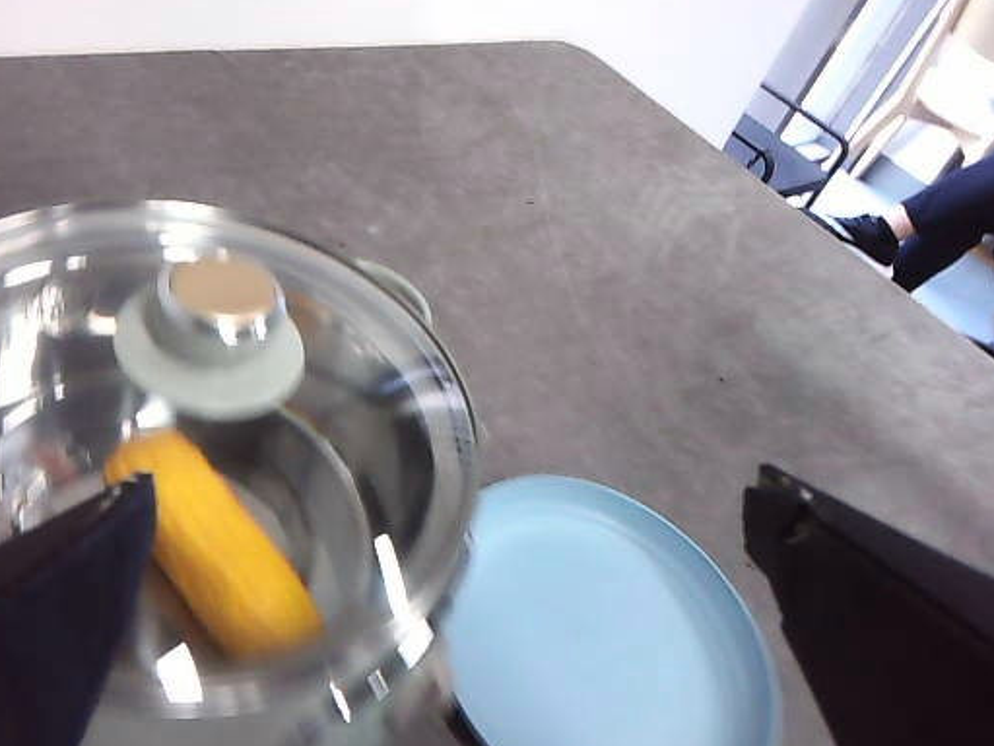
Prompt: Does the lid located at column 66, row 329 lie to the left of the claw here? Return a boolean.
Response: true

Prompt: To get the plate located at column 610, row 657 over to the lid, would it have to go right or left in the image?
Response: left

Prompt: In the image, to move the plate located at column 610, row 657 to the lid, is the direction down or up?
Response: up

